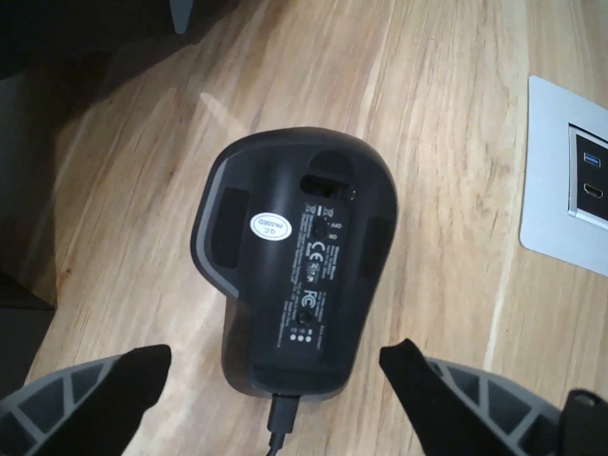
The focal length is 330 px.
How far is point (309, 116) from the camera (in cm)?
18.7
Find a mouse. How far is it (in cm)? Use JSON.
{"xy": [290, 262], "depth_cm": 12.8}
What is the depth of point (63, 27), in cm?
10.5
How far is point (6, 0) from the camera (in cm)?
7.6
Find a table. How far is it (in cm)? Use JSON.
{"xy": [432, 49], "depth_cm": 19.1}
